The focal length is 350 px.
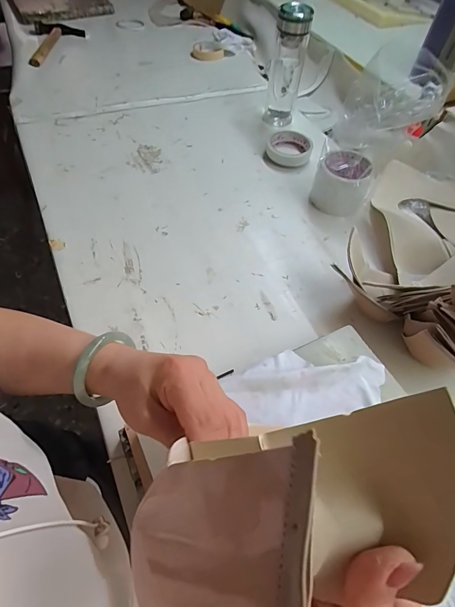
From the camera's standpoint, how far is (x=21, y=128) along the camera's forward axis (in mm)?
724

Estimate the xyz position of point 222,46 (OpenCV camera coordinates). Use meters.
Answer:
(-0.015, -0.746, 1.005)

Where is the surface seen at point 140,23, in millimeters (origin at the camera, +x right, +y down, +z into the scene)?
(-275, -888, 1096)

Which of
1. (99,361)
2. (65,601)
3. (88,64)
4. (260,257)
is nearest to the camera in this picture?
(65,601)

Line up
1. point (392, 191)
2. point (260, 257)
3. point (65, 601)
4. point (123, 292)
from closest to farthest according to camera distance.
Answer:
point (65, 601) → point (123, 292) → point (260, 257) → point (392, 191)

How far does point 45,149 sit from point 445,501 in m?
0.79

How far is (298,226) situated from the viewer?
1.956 ft

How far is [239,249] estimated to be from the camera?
56.1 centimetres

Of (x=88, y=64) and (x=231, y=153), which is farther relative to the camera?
(x=88, y=64)

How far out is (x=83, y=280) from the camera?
1.668 ft

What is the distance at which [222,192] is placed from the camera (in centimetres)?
64.8

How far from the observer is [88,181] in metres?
0.65

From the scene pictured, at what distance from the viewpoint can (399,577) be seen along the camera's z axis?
143 millimetres

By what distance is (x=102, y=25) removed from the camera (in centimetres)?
108.9

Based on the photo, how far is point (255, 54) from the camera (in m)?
1.07

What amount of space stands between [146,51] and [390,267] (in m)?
0.91

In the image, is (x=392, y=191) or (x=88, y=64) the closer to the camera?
(x=392, y=191)

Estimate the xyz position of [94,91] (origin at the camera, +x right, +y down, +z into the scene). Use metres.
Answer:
(-0.313, -0.499, 0.815)

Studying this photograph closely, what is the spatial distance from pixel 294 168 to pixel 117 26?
2.828 ft

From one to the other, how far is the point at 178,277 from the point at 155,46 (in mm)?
856

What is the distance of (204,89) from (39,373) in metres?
0.82

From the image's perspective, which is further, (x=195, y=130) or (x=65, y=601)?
(x=195, y=130)

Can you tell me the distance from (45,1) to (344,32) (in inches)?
37.12
